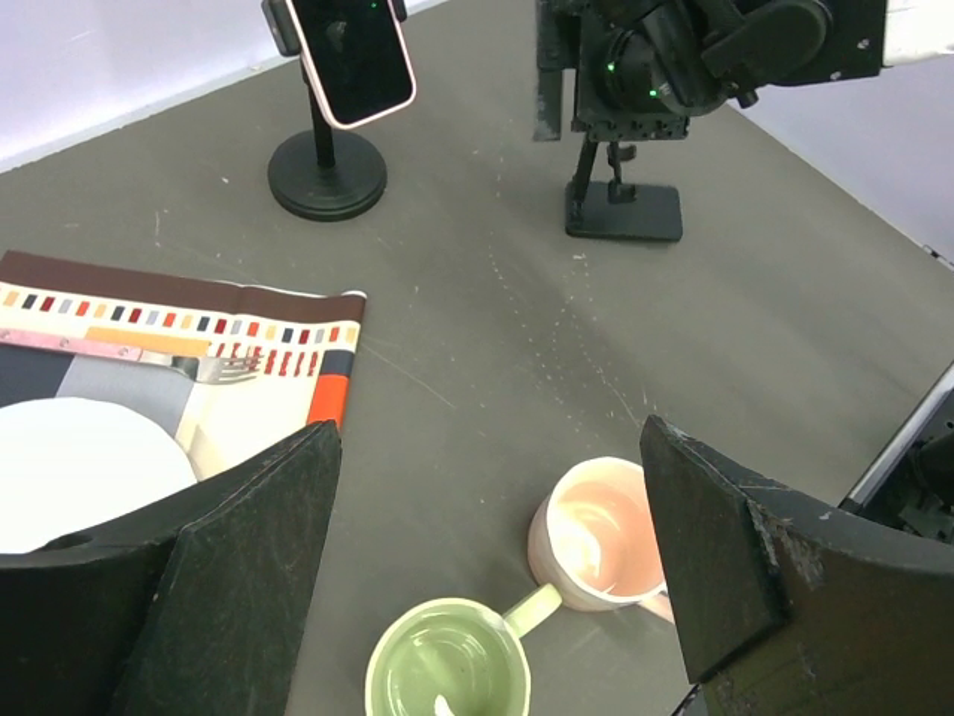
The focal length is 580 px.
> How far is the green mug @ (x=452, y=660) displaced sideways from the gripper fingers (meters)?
left 0.022 m
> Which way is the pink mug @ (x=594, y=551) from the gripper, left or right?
right
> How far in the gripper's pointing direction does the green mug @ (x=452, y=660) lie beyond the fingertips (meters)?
approximately 0.012 m
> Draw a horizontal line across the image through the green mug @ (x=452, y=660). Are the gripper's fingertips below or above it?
above
